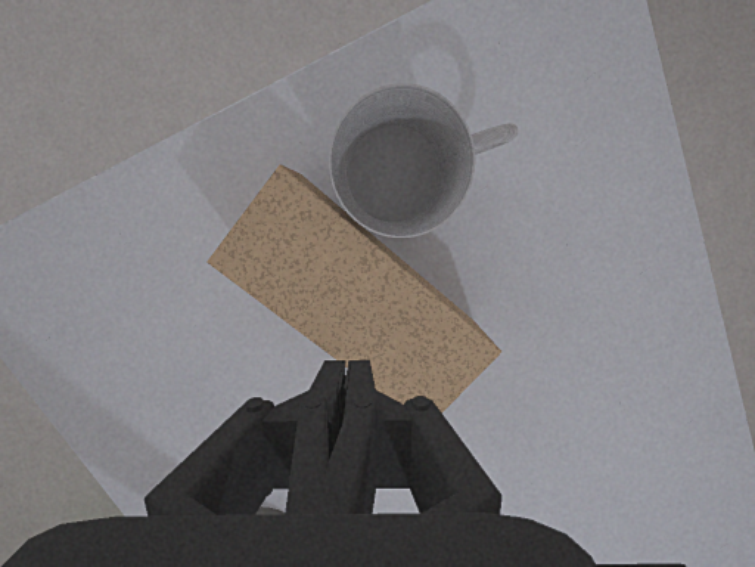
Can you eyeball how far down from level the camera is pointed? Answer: 77 deg
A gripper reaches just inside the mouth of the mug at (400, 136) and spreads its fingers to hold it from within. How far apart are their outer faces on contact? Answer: 7.9 cm
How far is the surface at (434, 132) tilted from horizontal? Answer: 86 deg
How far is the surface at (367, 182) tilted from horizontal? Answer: 0 deg
